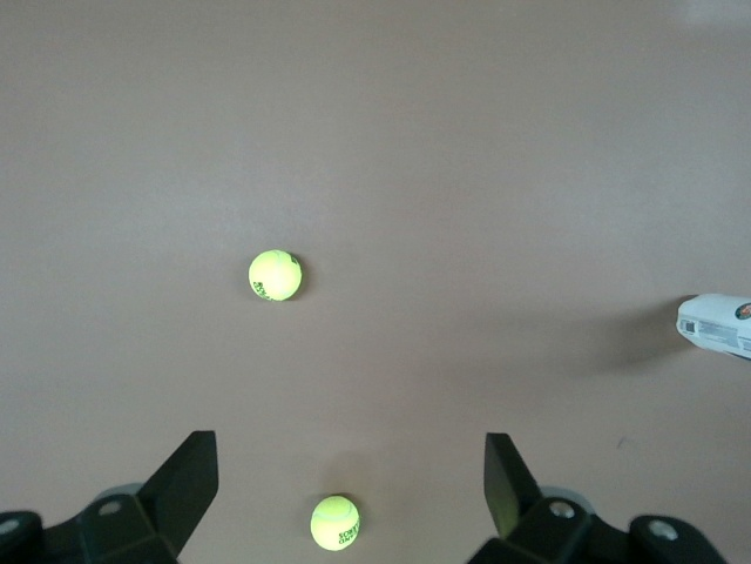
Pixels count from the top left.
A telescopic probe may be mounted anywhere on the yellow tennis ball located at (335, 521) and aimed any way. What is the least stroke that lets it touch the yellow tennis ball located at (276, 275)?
285 millimeters
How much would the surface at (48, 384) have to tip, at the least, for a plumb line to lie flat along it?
90 degrees
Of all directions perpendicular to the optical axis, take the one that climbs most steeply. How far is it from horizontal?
4 degrees
